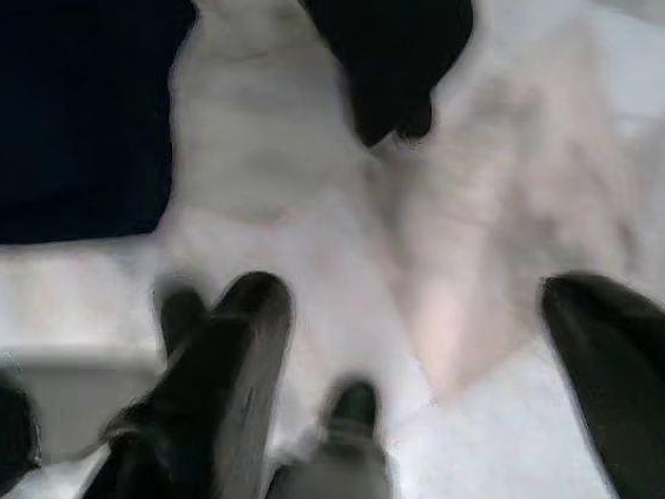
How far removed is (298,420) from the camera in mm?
617

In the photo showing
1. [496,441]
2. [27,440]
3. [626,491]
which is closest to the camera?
[626,491]

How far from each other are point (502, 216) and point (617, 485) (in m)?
0.563

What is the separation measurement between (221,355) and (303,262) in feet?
1.854

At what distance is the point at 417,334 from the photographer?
60.6 cm

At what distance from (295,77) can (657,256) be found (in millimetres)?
533

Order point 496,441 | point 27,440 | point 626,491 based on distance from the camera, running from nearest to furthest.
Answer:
point 626,491, point 27,440, point 496,441

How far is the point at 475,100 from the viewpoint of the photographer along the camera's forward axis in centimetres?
62.0

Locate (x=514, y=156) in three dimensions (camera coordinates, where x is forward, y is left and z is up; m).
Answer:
(0.608, -0.236, 0.120)

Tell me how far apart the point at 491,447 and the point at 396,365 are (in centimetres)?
15.4

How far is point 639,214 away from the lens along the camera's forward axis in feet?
1.929

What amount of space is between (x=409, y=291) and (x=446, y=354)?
91 mm

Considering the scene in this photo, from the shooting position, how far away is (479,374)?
0.593 metres

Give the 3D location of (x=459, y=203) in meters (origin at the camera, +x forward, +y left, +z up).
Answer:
(0.612, -0.165, 0.059)

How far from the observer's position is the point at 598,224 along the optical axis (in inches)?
23.29

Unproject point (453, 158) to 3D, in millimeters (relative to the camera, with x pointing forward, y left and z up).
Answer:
(618, -158, 118)

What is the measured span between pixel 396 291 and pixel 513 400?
19.7 cm

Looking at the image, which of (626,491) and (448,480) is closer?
(626,491)

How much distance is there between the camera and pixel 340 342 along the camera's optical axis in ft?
2.026

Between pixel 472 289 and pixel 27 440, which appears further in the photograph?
pixel 472 289

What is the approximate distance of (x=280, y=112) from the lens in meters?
0.667

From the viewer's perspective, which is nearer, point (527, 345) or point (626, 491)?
point (626, 491)

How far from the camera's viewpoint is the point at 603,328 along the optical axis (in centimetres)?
7.7
